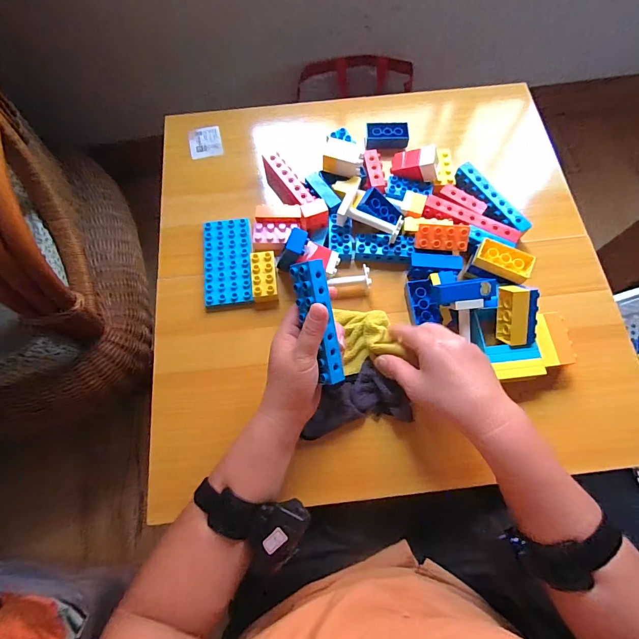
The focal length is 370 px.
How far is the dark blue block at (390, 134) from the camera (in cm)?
56.0
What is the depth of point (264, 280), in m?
0.472
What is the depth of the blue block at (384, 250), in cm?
49.1
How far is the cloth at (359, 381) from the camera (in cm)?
43.1
